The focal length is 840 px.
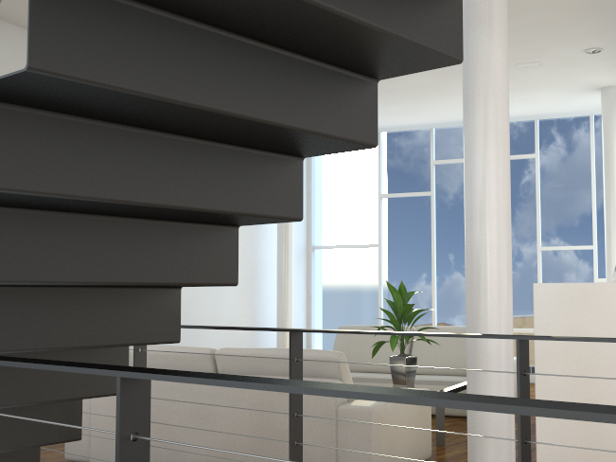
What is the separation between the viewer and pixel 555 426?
3.14m

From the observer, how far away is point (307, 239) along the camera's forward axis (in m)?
8.54

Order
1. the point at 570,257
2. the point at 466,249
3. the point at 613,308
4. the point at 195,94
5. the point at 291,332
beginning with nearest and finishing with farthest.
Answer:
the point at 195,94, the point at 291,332, the point at 466,249, the point at 613,308, the point at 570,257

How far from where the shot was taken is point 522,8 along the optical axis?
4.66 m

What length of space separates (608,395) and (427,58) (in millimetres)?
1783

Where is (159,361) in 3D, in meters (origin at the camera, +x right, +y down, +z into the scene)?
(-0.69, 0.61, 3.96)

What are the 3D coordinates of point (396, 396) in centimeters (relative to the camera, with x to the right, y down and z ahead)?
(8, 15, 77)

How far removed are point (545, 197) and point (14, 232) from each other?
20.9 feet

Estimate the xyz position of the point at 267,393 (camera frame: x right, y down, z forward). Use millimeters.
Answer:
(-173, 696, 3619)

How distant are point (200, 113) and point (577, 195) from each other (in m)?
6.36

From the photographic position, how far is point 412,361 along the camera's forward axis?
189 inches

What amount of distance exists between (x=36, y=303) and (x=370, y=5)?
115cm

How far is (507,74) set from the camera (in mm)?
2665

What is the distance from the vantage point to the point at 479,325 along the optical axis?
258cm

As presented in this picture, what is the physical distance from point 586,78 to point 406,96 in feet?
4.66

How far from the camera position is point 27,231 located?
1891 millimetres

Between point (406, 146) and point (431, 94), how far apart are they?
154 cm

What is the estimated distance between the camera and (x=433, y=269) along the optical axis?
7.96 meters

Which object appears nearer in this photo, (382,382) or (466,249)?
(466,249)

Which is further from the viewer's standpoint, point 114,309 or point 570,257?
point 570,257

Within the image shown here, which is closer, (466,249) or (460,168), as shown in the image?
(466,249)

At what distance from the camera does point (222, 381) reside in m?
0.93

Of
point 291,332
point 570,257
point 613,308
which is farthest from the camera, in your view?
point 570,257
